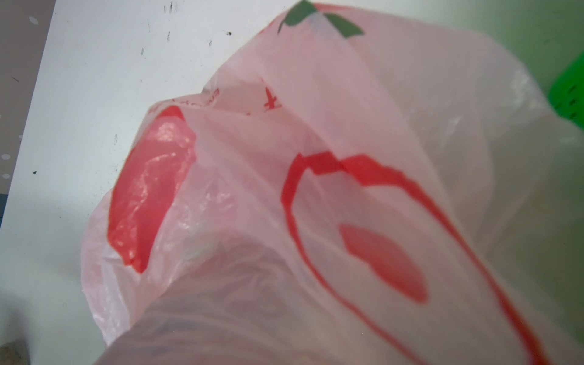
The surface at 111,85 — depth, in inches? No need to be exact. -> Estimated at 10 inches.
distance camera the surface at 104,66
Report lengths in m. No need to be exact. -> Roughly 0.27 metres.
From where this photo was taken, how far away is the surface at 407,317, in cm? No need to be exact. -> It's 7 centimetres away.
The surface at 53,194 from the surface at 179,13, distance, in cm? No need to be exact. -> Just about 26 centimetres.
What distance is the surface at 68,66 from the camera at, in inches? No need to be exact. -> It's 11 inches away.
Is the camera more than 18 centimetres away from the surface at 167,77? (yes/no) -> yes
